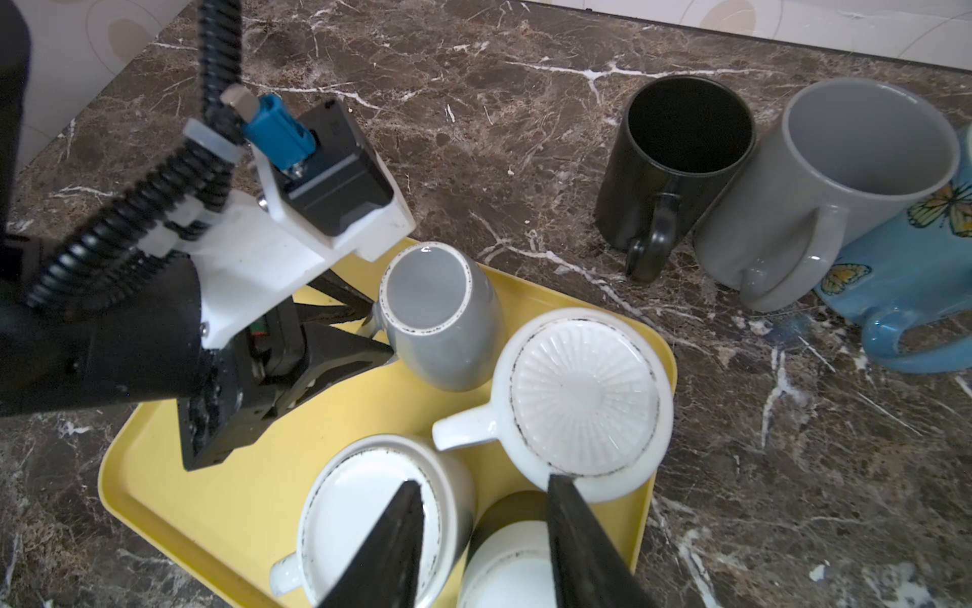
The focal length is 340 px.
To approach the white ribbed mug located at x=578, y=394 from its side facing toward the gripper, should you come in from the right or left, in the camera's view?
left

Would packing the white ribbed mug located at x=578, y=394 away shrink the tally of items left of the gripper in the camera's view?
no

